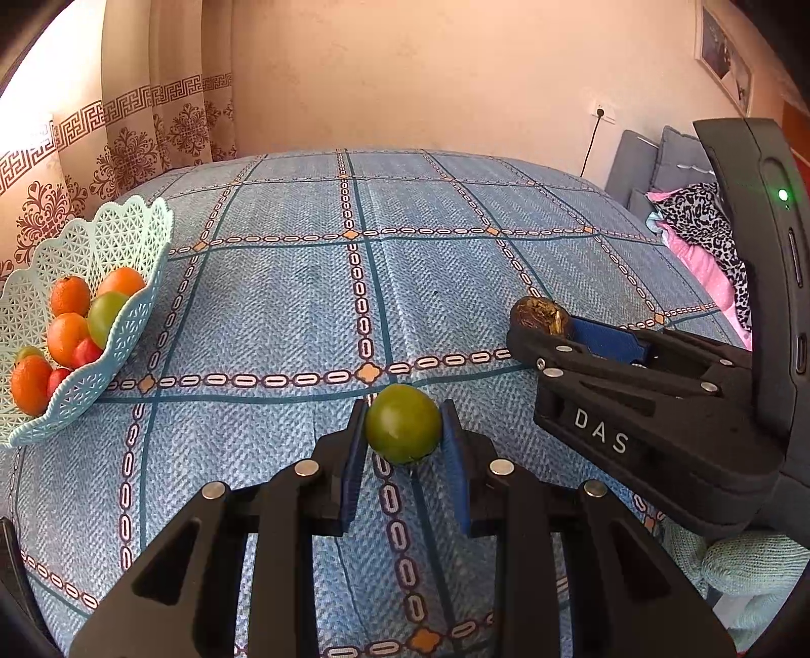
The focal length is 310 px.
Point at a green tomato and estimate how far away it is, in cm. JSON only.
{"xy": [403, 421], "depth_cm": 10.5}
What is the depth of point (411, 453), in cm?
10.5
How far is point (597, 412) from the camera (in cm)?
7.2
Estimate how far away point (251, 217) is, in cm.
24.1
